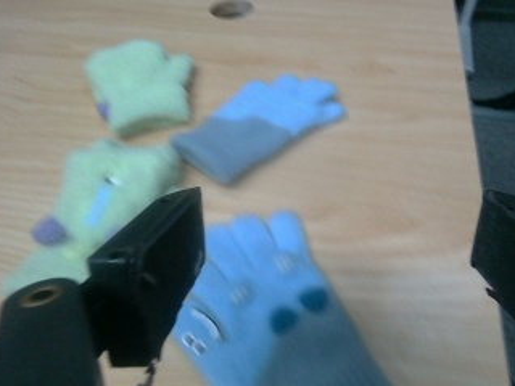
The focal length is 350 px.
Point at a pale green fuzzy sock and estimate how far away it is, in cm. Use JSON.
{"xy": [139, 76], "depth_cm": 28.7}
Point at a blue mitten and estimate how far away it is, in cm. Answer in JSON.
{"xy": [272, 113], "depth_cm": 26.2}
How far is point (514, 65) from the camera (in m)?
1.31
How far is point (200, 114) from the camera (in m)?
0.28
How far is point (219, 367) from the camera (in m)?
0.16
